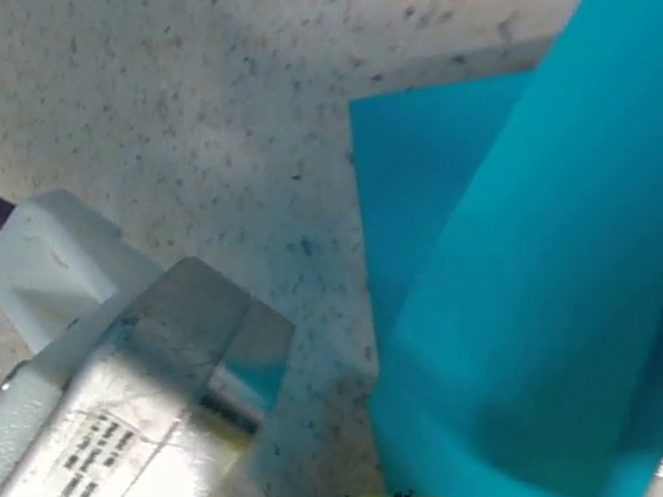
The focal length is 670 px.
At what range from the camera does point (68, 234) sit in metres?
0.119

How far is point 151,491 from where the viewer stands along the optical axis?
9.3cm

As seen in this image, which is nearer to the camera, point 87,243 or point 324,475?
point 87,243

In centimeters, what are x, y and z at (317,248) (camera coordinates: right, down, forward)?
(-0.3, 0.0, 15.4)

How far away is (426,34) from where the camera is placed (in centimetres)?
12.1

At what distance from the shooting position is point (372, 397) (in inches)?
5.47

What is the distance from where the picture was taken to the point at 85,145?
247 millimetres

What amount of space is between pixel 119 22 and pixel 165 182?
0.052m

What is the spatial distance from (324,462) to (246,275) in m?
0.053

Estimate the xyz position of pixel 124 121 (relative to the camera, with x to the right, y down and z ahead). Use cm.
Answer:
(-6.5, -4.0, 22.0)

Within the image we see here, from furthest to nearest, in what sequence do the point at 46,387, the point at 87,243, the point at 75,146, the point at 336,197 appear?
the point at 75,146 → the point at 336,197 → the point at 87,243 → the point at 46,387

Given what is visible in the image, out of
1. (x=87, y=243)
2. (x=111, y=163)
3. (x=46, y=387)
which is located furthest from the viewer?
(x=111, y=163)

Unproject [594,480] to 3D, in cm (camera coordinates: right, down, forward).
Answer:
(4.0, 3.6, 9.7)

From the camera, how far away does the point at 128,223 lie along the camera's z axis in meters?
0.230

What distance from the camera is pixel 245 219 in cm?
17.6

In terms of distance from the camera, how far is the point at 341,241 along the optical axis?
14.8cm

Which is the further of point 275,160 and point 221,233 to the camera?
point 221,233

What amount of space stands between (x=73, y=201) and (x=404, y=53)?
0.224ft

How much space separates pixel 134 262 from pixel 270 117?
54 millimetres

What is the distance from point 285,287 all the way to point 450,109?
0.067m

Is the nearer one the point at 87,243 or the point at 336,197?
the point at 87,243

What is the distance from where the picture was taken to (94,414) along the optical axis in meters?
0.090
